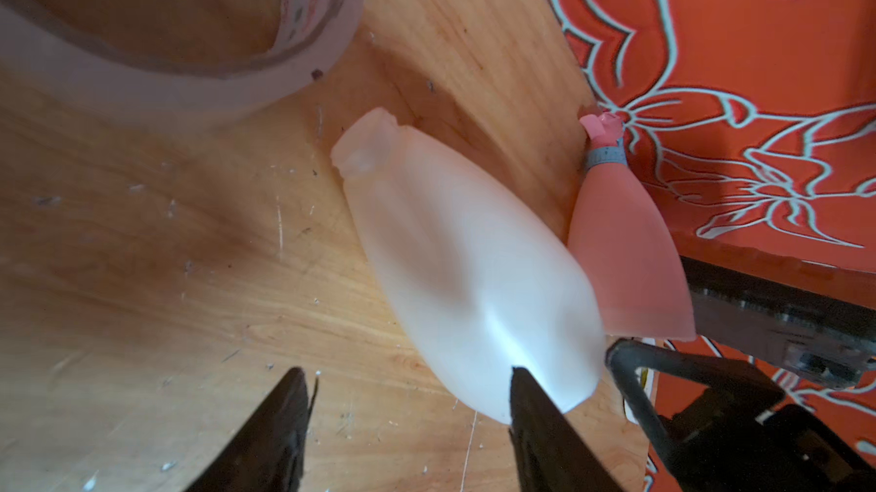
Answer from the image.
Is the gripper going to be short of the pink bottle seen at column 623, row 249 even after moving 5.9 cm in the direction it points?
Yes.
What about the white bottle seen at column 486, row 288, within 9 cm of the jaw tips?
Yes.
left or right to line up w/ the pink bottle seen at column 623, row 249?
Going by the photo, right.
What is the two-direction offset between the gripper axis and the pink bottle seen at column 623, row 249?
It's 15.6 cm to the right and 5.4 cm down in the gripper's frame.
